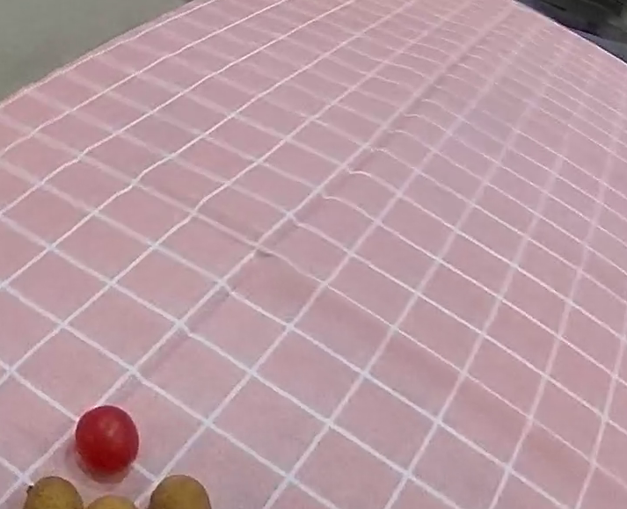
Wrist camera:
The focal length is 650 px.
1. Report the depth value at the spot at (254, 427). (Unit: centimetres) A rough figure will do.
29cm
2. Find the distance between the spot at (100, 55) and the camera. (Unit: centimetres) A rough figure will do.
51cm
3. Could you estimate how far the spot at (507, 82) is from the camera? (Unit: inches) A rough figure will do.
25in
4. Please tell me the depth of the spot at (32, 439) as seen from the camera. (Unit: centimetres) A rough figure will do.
26cm
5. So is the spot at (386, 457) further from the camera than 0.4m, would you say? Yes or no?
no
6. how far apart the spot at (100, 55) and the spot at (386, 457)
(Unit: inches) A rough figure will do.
16in
